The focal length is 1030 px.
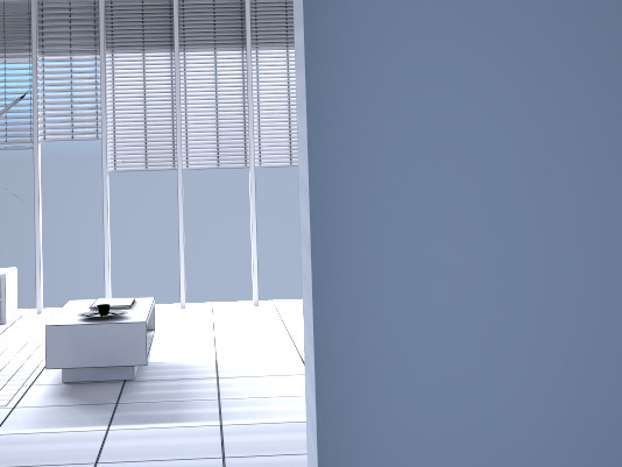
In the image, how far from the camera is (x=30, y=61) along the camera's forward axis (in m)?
9.84

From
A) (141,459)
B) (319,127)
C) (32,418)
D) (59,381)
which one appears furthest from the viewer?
(59,381)

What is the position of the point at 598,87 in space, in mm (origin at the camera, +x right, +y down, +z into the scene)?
(1098, -559, 3961)

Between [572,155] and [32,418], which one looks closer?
[572,155]

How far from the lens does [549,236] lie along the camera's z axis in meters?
3.98

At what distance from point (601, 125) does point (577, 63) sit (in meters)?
0.25

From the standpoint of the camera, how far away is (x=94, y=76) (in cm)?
992

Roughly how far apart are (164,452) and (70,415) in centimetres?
101

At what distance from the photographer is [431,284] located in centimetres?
394

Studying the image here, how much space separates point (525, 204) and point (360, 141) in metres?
0.67

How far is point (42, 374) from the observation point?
23.2 feet

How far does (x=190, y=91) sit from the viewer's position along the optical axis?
32.9 feet

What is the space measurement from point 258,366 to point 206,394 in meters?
0.86

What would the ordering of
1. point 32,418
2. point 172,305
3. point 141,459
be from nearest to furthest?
point 141,459, point 32,418, point 172,305

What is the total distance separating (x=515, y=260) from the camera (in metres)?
3.97

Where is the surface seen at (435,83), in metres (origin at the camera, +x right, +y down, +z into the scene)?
(0.47, -0.57, 3.89)

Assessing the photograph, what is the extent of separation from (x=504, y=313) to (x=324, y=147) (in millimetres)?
925

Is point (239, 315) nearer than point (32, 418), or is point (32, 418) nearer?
point (32, 418)

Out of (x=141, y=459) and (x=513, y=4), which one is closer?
(x=513, y=4)

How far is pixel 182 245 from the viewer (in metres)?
10.00

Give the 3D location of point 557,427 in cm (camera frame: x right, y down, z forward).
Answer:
(92, 72, 403)

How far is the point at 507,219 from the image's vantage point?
13.0 ft

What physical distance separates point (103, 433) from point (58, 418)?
1.52ft
